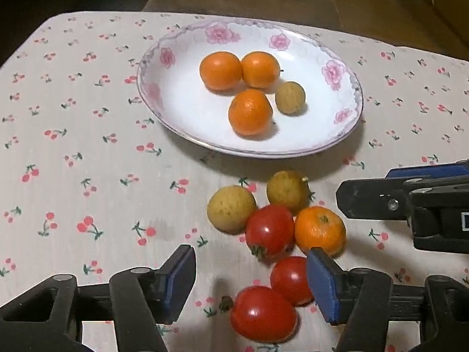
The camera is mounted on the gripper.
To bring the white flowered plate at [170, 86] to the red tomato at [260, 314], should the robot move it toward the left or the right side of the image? right
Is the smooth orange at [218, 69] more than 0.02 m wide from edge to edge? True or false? true
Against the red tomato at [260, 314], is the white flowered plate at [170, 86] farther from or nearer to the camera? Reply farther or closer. farther
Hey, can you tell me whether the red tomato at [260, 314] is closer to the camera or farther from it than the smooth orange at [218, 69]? closer
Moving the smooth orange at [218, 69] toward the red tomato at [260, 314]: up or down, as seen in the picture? down
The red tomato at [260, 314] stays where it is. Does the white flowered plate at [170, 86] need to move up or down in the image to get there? down
